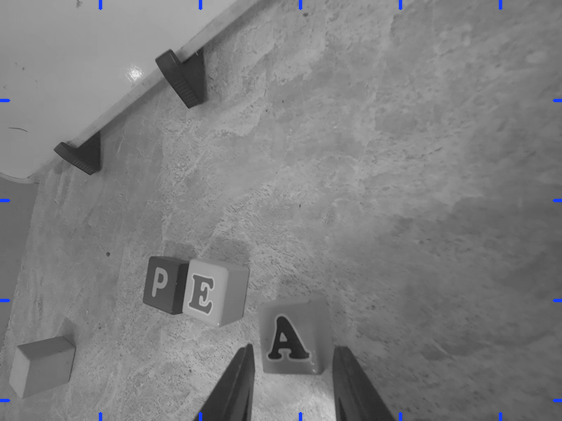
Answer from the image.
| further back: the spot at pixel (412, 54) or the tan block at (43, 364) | The tan block at (43, 364) |
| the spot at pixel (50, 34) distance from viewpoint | 0.163 metres |
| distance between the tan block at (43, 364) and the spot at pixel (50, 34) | 0.240 metres |
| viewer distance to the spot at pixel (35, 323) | 0.280 metres |
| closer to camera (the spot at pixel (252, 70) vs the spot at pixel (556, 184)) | The spot at pixel (556, 184) |
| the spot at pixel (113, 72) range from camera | 0.181 metres |
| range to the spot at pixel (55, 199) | 0.296 metres |
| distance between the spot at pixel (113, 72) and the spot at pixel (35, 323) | 0.287 metres |
